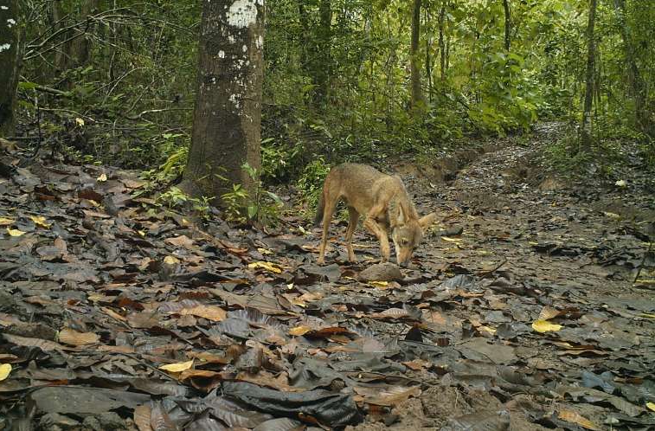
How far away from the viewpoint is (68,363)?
2.69 metres

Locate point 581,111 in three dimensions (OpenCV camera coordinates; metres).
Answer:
(6.57, -2.70, 15.17)

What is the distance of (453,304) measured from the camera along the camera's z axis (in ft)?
17.4

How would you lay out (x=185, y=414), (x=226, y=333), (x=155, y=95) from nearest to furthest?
(x=185, y=414), (x=226, y=333), (x=155, y=95)

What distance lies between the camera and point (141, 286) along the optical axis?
421 cm

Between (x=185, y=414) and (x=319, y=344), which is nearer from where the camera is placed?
(x=185, y=414)

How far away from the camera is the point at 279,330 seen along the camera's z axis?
12.7ft

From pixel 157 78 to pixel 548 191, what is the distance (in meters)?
8.03

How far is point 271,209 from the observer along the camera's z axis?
766cm

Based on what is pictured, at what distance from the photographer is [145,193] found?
6.90 m

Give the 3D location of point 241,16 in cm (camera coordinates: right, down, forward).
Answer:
(-101, -234, 688)

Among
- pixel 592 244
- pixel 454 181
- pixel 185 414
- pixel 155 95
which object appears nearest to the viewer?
pixel 185 414

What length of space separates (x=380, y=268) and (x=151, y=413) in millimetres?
3873

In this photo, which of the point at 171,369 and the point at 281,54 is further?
the point at 281,54

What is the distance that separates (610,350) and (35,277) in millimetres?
4125

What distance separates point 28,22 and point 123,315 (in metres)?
5.59

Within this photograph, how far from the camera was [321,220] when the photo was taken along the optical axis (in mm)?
8336

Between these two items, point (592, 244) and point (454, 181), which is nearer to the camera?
point (592, 244)

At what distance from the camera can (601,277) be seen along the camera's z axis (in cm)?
709

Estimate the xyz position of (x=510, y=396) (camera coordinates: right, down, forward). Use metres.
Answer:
(1.02, 1.01, 3.25)

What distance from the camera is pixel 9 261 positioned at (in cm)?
407

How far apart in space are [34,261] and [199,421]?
2.43 meters

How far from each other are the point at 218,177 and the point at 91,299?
3422mm
